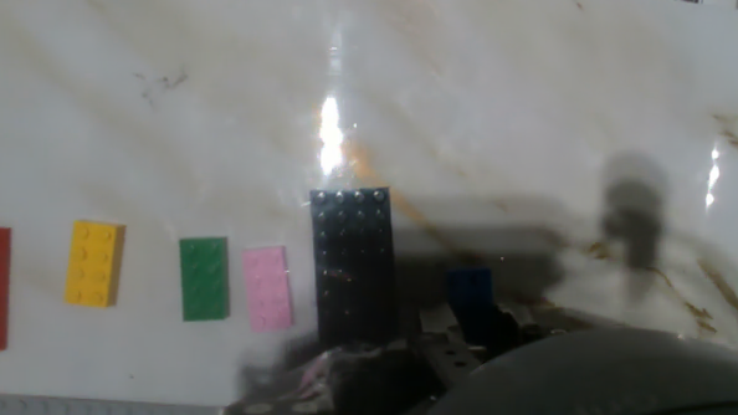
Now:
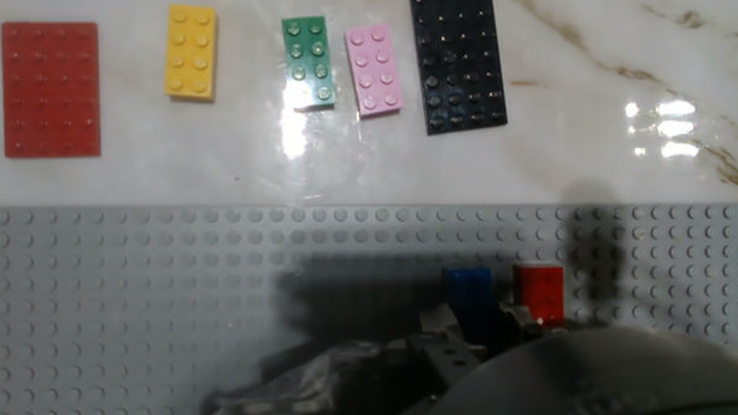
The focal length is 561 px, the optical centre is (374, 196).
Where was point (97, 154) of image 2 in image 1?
[3, 348]
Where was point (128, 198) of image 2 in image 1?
[30, 389]
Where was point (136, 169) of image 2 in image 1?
[38, 363]
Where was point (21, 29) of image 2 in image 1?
out of view
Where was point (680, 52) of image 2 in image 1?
[579, 278]
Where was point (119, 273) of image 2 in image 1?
out of view
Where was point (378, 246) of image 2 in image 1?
out of view
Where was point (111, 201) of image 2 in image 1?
[14, 391]
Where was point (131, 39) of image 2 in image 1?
[42, 242]
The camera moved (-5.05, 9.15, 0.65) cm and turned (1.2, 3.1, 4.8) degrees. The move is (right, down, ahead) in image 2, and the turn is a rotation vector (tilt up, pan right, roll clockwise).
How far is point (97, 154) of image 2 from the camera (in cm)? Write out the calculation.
In image 1: (3, 348)
Lens distortion: small
Without the rotation = (3, 348) rotated by (-1.2, -3.1, -4.8) degrees = (-30, 400)
Disparity in y = 400 − 154 = 246 px
Pixels from centre = 400 − 196 = 204 px
Depth = (focal length × move down − pixels from centre × move ahead) / disparity = (561 × 9.15 − 204 × 0.65) / 246 = (5133.15 − 132.6) / 246 = 5000.55 / 246 = 20.3 cm
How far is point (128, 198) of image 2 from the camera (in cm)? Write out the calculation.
In image 1: (30, 389)
Lens distortion: small
Without the rotation = (30, 389) rotated by (-1.2, -3.1, -4.8) degrees = (3, 440)
Disparity in y = 440 − 198 = 242 px
Pixels from centre = 440 − 196 = 244 px
Depth = (focal length × move down − pixels from centre × move ahead) / disparity = (561 × 9.15 − 244 × 0.65) / 242 = (5133.15 − 158.6) / 242 = 4974.55 / 242 = 20.6 cm
